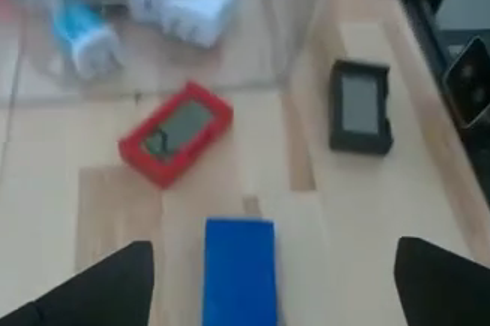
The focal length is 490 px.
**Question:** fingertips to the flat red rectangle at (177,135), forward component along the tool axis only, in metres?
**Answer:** 0.184 m

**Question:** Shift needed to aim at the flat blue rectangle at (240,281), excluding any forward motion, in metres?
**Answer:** left by 0.009 m, down by 0.075 m

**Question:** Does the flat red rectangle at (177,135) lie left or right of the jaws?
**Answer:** left

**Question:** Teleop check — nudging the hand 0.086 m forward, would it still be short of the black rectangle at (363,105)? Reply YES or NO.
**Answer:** YES

